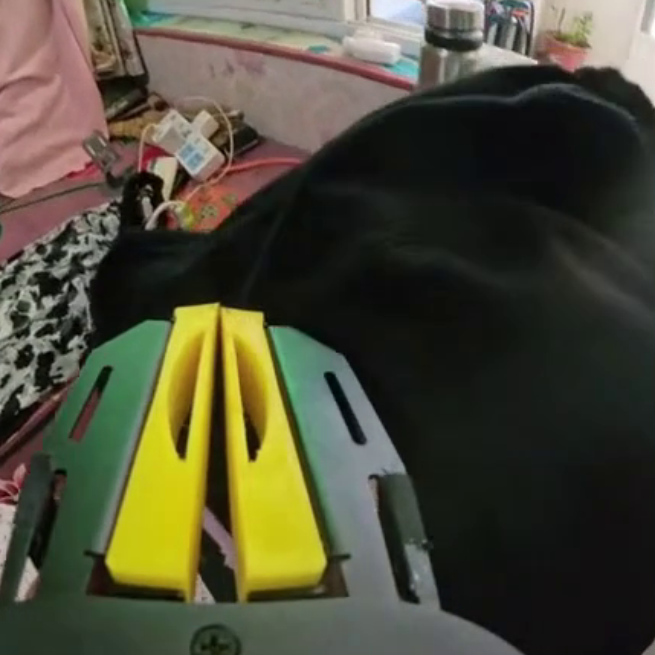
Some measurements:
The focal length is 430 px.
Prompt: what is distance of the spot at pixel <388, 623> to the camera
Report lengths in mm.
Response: approx. 53 millimetres

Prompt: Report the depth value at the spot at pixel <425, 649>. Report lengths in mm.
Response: approx. 51 millimetres

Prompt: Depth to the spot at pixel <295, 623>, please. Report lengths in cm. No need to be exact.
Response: approx. 5 centimetres

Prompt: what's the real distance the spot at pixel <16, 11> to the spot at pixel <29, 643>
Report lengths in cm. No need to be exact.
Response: approx. 164 centimetres

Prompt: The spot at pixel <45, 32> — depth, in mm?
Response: approx. 994 millimetres

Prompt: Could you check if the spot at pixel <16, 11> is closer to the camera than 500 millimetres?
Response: no

